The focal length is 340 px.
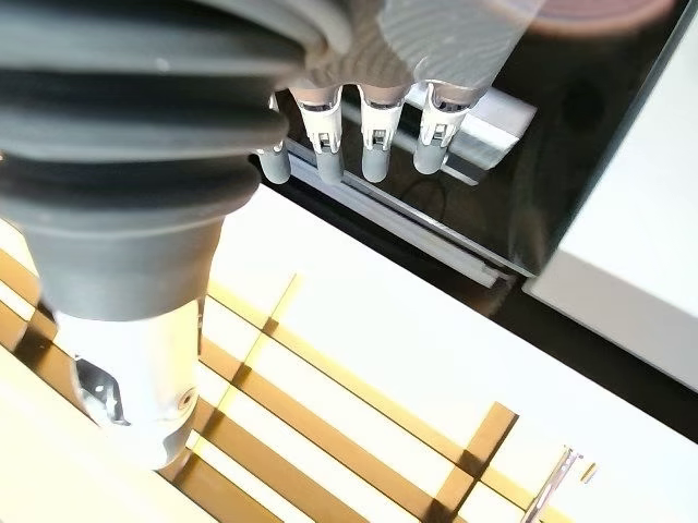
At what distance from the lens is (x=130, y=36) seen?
0.045m

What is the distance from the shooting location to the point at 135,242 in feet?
0.216

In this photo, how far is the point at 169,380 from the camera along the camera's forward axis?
11.1cm

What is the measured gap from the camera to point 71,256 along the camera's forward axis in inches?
2.59

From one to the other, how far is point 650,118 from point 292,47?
0.272 metres

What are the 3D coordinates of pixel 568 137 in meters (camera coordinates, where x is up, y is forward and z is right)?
(0.097, 0.239, 0.163)

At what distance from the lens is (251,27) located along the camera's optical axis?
5.3 cm

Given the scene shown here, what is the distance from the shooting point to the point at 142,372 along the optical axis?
0.089 metres

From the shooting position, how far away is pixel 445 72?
90 millimetres

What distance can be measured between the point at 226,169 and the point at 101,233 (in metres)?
0.025

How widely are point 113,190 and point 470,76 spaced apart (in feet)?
0.297

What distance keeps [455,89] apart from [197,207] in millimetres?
93

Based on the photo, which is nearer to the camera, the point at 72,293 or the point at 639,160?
the point at 72,293

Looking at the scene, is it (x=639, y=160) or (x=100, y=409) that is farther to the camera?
(x=639, y=160)

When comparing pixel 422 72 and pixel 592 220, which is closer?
pixel 422 72

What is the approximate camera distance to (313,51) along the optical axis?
6.6cm

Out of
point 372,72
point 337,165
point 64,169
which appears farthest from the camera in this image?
point 337,165

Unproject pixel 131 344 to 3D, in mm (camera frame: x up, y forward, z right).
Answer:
(-16, 82, -47)

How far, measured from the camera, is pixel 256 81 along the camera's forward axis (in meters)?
0.061

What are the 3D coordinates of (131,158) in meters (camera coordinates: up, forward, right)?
(0.019, 0.056, -0.032)

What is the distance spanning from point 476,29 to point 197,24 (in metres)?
0.060

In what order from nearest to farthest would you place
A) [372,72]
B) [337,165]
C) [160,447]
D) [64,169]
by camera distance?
[64,169]
[372,72]
[160,447]
[337,165]
